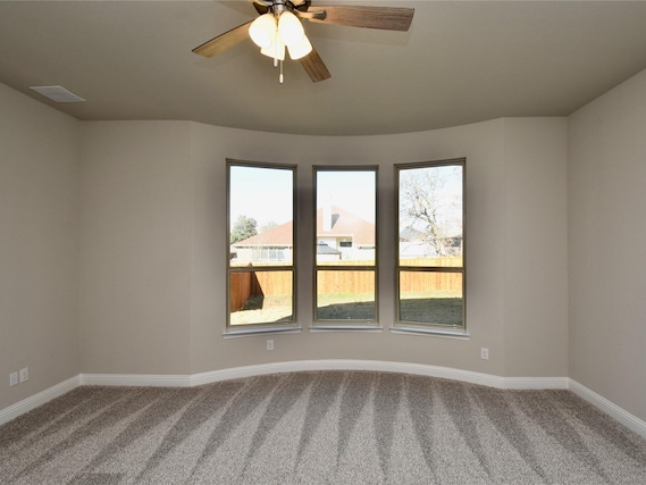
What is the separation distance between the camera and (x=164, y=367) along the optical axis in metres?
3.98

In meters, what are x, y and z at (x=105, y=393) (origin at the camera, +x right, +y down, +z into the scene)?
(-2.14, 1.49, 3.78)

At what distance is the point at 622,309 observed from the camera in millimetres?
2967

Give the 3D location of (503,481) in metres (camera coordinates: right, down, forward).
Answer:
(1.12, 1.48, 2.28)

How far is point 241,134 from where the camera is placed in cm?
425

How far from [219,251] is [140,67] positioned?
1948mm

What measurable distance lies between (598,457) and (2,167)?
5033 mm

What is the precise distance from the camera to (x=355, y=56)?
8.53 ft

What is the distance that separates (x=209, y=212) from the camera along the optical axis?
4.11 m

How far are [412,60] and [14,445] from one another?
4.01 metres

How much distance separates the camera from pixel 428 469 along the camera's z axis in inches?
95.0

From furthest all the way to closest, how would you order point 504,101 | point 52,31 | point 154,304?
point 154,304, point 504,101, point 52,31

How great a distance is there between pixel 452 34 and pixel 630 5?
0.94 m

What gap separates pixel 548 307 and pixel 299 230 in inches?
110

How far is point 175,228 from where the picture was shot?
13.1 ft

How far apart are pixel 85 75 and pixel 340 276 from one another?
10.1ft

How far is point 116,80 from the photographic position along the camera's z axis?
3029 millimetres

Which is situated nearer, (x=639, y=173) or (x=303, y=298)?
(x=639, y=173)

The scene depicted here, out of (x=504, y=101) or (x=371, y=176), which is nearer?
(x=504, y=101)

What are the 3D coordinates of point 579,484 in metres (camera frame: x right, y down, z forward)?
(1.56, 1.47, 2.22)

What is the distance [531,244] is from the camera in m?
3.74

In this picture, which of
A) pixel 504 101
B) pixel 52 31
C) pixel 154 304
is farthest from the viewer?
pixel 154 304

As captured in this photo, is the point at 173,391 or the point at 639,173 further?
the point at 173,391
